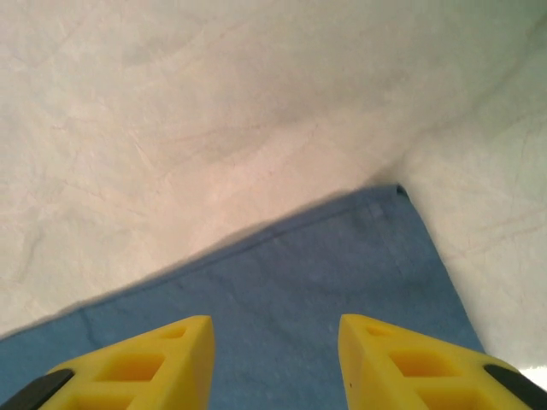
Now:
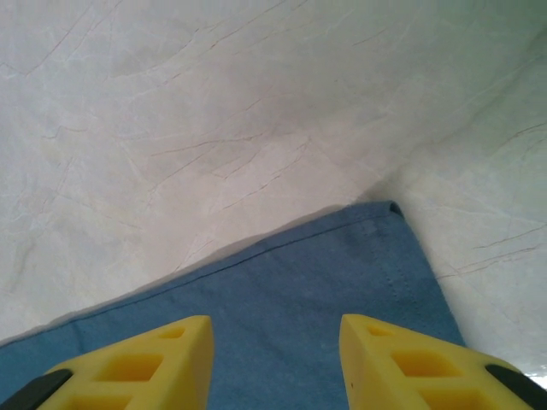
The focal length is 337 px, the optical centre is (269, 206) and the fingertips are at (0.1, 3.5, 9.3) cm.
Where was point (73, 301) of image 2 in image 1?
[81, 290]
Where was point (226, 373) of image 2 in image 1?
[234, 358]
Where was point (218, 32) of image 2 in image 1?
[227, 22]
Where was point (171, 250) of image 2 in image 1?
[180, 237]
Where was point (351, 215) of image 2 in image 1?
[358, 199]
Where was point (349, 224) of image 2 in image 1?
[356, 208]
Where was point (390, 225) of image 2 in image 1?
[396, 208]
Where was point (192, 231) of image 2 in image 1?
[201, 218]
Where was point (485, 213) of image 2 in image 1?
[488, 194]
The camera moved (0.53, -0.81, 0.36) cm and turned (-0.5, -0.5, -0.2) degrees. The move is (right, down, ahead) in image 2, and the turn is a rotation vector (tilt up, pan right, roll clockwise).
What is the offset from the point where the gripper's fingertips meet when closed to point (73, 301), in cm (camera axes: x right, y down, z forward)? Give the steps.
Same point in image 1: (81, 290)
Lens distortion: small
Without the rotation = (81, 290) rotated by (0.5, 0.5, 0.2) degrees = (85, 286)
Parallax in y = 286 - 301 = -15 px
Pixels from centre = 286 - 206 = 80 px
Depth = (focal length * move down - pixels from centre * move ahead) / parallax = (337 * (-0.81) - 80 * 0.36) / (-15) = (-272.97 - 28.8) / (-15) = -301.77 / (-15) = 20.1 cm
Right of the camera ≈ -11.9 cm
Down from the camera ≈ 5.8 cm
From the fingertips = (right, down, depth) - fingertips = (-11.9, 5.8, 20.1) - (0.1, 3.5, 9.3) = (-12.0, 2.3, 10.8) cm
Between the fingers? no
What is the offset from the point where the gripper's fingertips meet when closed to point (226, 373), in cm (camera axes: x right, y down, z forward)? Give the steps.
Same point in image 1: (234, 358)
Lens distortion: small
Without the rotation = (234, 358) rotated by (0.5, 0.5, 0.2) degrees = (237, 354)
Parallax in y = 354 - 373 = -19 px
Pixels from centre = 354 - 206 = 148 px
Depth = (focal length * move down - pixels from centre * move ahead) / parallax = (337 * (-0.81) - 148 * 0.36) / (-19) = (-272.97 - 53.28) / (-19) = -326.25 / (-19) = 17.2 cm
Right of the camera = (x - centre x) * depth / focal length = (226 - 269) * 17.2 / 337 = -2.2 cm
Down from the camera = (y - centre y) * depth / focal length = (373 - 206) * 17.2 / 337 = 8.5 cm
From the fingertips = (right, down, depth) - fingertips = (-2.2, 8.5, 17.2) - (0.1, 3.5, 9.3) = (-2.3, 5.0, 7.9) cm
Between the fingers? no
